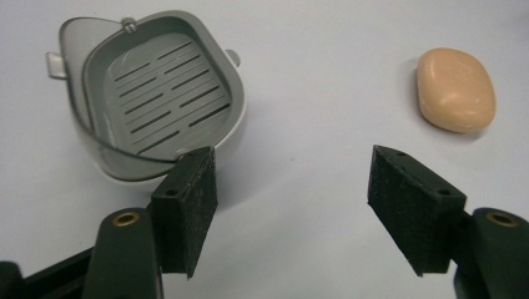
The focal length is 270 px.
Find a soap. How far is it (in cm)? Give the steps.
Location: (457, 90)
Opposite edges: (417, 93), (493, 88)
Size in the image = sqrt((493 - 417)**2 + (93 - 88)**2) = 76 px
True size ~ 5.9 cm
Distance from the camera = focal length * true size / size in the image = 270 * 5.9 / 76 = 21.0 cm
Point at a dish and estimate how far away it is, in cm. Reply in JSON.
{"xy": [155, 99], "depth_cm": 16.5}
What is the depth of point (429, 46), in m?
0.278
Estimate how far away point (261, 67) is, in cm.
23.9
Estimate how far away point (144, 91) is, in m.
0.169
